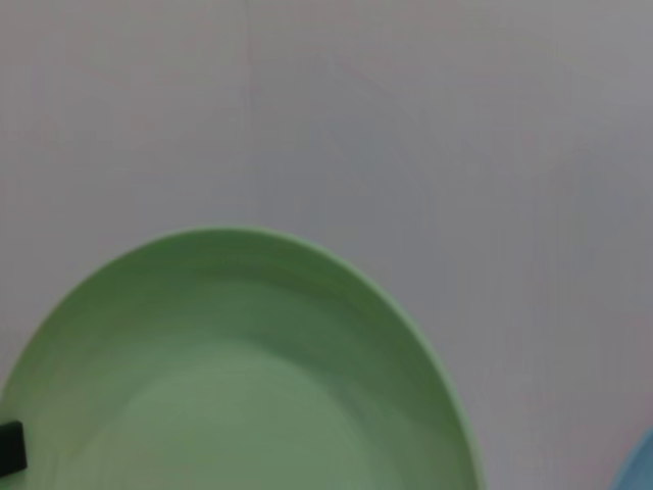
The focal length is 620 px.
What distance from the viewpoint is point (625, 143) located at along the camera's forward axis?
0.399 m

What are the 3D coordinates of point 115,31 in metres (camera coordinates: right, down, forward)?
(-0.195, -0.193, 0.560)

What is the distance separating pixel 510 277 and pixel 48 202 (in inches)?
15.59

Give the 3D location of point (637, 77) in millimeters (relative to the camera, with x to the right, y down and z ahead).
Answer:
(193, -108, 396)

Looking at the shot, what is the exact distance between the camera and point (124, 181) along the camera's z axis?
0.561 metres

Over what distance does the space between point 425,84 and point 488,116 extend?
57 mm

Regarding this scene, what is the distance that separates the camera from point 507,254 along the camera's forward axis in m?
0.439

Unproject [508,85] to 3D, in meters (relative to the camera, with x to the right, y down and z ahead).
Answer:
(0.124, -0.114, 0.440)

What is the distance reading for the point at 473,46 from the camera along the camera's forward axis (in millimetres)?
452

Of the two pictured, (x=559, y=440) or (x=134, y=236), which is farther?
(x=134, y=236)

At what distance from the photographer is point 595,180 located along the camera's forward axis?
0.409 meters

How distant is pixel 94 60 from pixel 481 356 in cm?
41.8

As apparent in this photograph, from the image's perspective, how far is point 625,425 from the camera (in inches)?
15.64

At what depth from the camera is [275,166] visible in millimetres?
548

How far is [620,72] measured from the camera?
1.316ft

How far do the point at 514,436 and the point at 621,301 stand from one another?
11.7 centimetres

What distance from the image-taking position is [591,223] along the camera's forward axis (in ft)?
1.345

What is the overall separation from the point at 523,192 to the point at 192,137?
30.3cm

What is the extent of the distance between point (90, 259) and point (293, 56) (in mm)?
254
